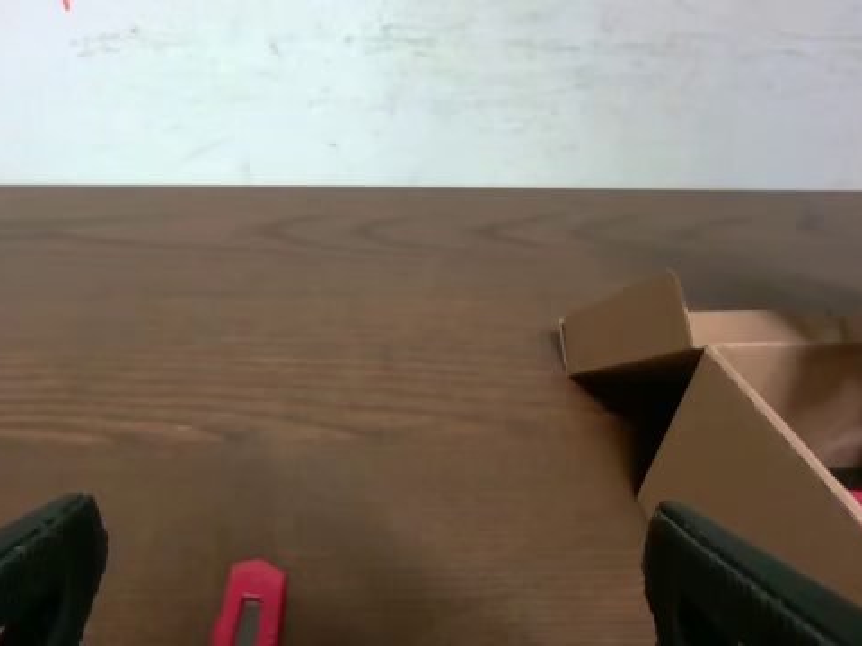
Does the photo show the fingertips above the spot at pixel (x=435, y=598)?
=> yes
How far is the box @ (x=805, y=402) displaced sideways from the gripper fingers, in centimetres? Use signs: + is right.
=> 20.4
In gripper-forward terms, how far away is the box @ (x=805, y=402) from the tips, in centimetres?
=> 15.7
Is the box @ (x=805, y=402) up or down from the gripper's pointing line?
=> down
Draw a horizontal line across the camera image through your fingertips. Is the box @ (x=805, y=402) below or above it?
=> above
